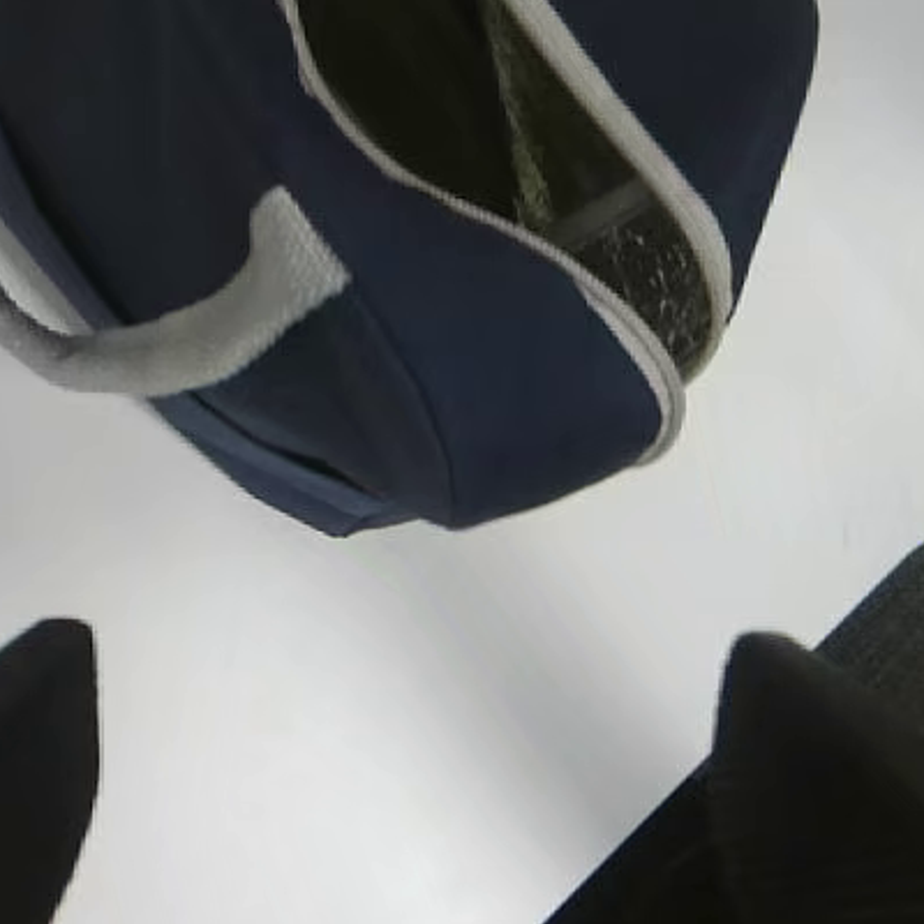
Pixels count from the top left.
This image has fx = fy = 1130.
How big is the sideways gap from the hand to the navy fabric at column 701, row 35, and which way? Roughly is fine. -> 6 centimetres right
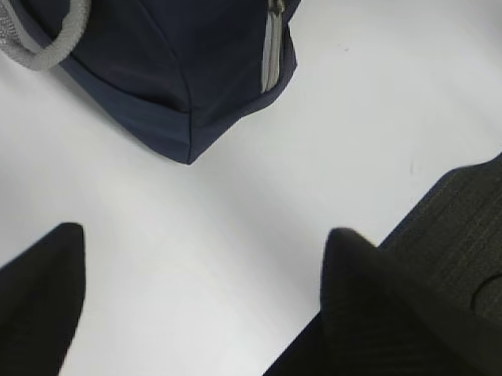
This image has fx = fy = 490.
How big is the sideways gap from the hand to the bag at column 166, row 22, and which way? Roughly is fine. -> 2 centimetres left
